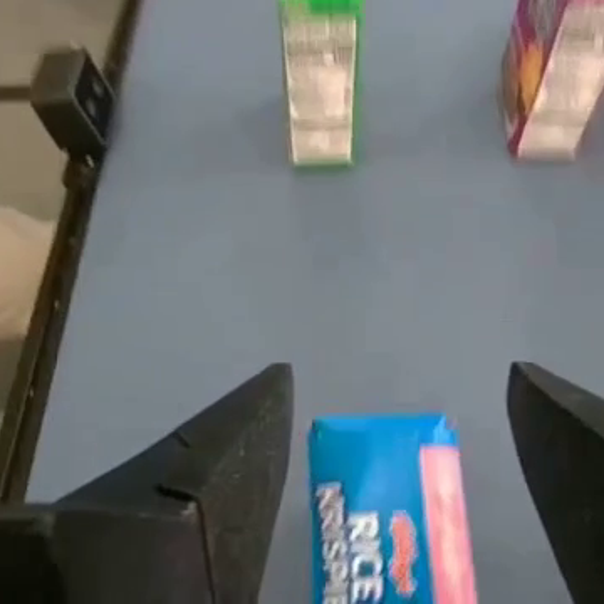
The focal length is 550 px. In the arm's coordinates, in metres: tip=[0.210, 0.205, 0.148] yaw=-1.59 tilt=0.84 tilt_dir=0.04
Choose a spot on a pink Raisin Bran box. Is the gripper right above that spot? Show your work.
Pink Raisin Bran box: at (569, 32)
Where the gripper would land: (410, 440)
Error right in the picture ≈ 0.090 m
Error up in the picture ≈ 0.219 m
Picture right, in the arm's axes = (cos(yaw), sin(yaw)) = (cos(-1.59), sin(-1.59)) = (-0.019, -1.000)
Picture up, in the arm's axes = (-sin(yaw), cos(yaw)) = (1.000, -0.019)
Move = error right * picture right + error up * picture up = 0.090 * (-0.019, -1.000) + 0.219 * (1.000, -0.019) = (0.217, -0.094) m
New position = tip + move = (0.210, 0.205) + (0.217, -0.094) = (0.427, 0.111) m
Length of the move = sqrt(0.217^2 + (-0.094)^2) = 0.236 m
Lined up (within 0.02 m)? 0.236 >= 0.02, so no
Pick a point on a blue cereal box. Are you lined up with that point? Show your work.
Blue cereal box: at (393, 559)
Where the gripper would land: (410, 440)
Error right in the picture ≈ -0.004 m
Error up in the picture ≈ -0.028 m
Picture right, in the arm's axes = (cos(yaw), sin(yaw)) = (cos(-1.59), sin(-1.59)) = (-0.019, -1.000)
Picture up, in the arm's axes = (-sin(yaw), cos(yaw)) = (1.000, -0.019)
Move = error right * picture right + error up * picture up = -0.004 * (-0.019, -1.000) + (-0.028) * (1.000, -0.019) = (-0.028, 0.005) m
New position = tip + move = (0.210, 0.205) + (-0.028, 0.005) = (0.182, 0.210) m
Length of the move = sqrt((-0.028)^2 + 0.005^2) = 0.028 m
Lined up (within 0.02 m)? 0.028 >= 0.02, so no
